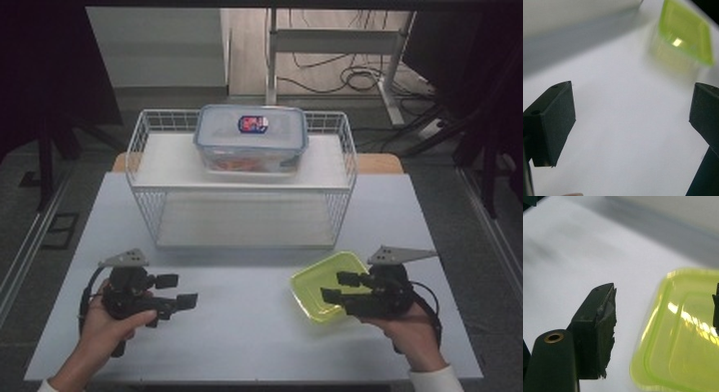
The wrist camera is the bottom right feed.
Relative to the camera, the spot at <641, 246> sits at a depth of 12.3 in.
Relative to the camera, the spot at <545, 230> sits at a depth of 17.6 in.
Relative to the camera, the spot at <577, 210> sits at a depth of 17.5 in.
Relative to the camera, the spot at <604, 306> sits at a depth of 3.3 in.
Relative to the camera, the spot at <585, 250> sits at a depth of 14.1 in.
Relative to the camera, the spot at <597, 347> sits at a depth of 2.9 in.
